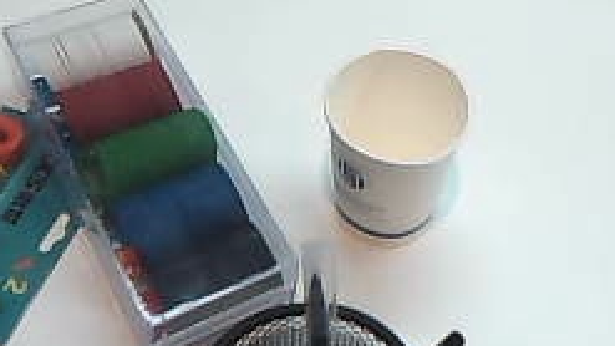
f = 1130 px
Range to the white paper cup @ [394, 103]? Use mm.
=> 563 millimeters.
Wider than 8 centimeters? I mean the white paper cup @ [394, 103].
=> No.
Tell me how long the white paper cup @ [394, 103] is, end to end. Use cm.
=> 9.6 centimeters.
